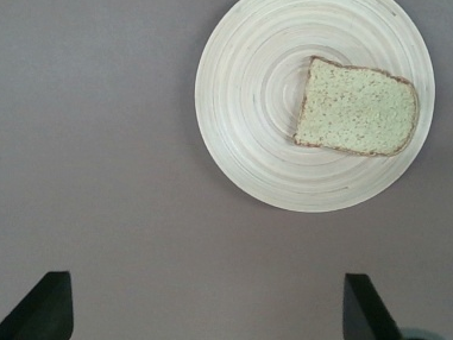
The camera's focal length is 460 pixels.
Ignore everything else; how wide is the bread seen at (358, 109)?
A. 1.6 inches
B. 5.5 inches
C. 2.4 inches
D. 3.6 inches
B.

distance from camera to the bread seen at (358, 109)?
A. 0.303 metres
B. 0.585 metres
B.

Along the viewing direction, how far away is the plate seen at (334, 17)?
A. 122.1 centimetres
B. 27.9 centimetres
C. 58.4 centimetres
C.

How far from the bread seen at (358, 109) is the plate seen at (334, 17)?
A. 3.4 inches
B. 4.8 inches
B.

